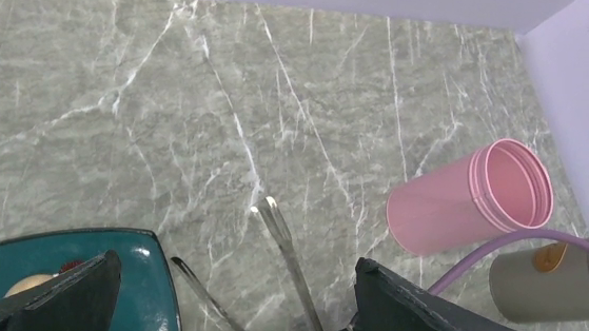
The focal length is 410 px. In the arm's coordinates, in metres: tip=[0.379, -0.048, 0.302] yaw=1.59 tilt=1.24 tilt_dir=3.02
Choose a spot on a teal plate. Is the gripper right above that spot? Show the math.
Teal plate: at (144, 319)
Going straight down, the gripper lands at: (136, 322)
Error right in the picture ≈ 0.007 m
Error up in the picture ≈ 0.002 m
Picture right, in the arm's axes = (cos(yaw), sin(yaw)) = (cos(1.59), sin(1.59)) = (-0.019, 1.000)
Picture up, in the arm's axes = (-sin(yaw), cos(yaw)) = (-1.000, -0.019)
Move = error right * picture right + error up * picture up = 0.007 * (-0.019, 1.000) + 0.002 * (-1.000, -0.019) = (-0.002, 0.007) m
New position = tip + move = (0.379, -0.048) + (-0.002, 0.007) = (0.377, -0.041) m
Length of the move = sqrt((-0.002)^2 + 0.007^2) = 0.007 m
Lined up (within 0.02 m)? 0.007 < 0.02, so yes
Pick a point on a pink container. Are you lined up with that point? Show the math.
Pink container: at (475, 190)
Going straight down, the gripper lands at: (136, 322)
Error right in the picture ≈ 0.318 m
Error up in the picture ≈ 0.140 m
Picture right, in the arm's axes = (cos(yaw), sin(yaw)) = (cos(1.59), sin(1.59)) = (-0.019, 1.000)
Picture up, in the arm's axes = (-sin(yaw), cos(yaw)) = (-1.000, -0.019)
Move = error right * picture right + error up * picture up = 0.318 * (-0.019, 1.000) + 0.140 * (-1.000, -0.019) = (-0.146, 0.315) m
New position = tip + move = (0.379, -0.048) + (-0.146, 0.315) = (0.233, 0.267) m
Length of the move = sqrt((-0.146)^2 + 0.315^2) = 0.347 m
Lined up (within 0.02 m)? 0.347 >= 0.02, so no
